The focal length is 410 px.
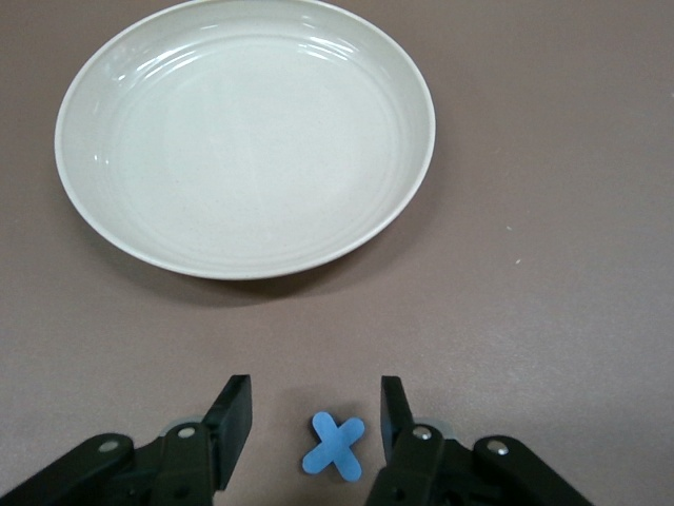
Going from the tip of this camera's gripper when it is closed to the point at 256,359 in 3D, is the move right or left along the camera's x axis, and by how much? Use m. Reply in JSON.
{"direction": "left", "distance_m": 0.028}

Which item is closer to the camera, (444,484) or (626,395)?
(444,484)

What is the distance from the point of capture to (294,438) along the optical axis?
17.3 centimetres

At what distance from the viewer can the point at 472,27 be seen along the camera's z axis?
11.70 inches

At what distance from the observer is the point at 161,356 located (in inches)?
7.25

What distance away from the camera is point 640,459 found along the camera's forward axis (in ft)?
0.578

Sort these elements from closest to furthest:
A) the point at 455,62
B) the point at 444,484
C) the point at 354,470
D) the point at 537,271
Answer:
the point at 444,484
the point at 354,470
the point at 537,271
the point at 455,62

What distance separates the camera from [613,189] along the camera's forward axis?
239 mm

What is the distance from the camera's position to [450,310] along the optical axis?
7.92 inches

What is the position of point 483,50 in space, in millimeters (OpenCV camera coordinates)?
(102, -147, 287)

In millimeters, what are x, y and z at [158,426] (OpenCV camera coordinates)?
(-77, 72, 172)

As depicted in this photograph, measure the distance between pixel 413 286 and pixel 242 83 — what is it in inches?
6.46

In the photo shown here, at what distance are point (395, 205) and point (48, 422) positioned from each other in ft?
0.587

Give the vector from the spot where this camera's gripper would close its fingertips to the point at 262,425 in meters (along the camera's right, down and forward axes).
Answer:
(-0.023, 0.010, 0.010)

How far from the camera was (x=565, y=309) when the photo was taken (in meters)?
0.205

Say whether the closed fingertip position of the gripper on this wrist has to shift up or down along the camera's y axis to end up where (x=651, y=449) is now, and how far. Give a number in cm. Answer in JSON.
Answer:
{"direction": "down", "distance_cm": 2.2}

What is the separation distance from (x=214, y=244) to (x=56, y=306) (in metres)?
0.078

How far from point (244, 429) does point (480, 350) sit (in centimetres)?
11.2

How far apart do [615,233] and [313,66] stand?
0.676 feet

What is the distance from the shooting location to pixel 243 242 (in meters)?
0.205

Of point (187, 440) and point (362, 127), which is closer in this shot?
point (187, 440)

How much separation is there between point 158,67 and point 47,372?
182mm

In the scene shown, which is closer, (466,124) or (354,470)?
(354,470)

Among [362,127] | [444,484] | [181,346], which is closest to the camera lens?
[444,484]

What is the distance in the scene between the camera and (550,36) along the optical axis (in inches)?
11.71

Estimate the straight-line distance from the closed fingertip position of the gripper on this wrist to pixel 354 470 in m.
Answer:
0.028

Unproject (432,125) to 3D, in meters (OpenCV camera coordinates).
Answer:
(0.049, -0.070, 0.216)
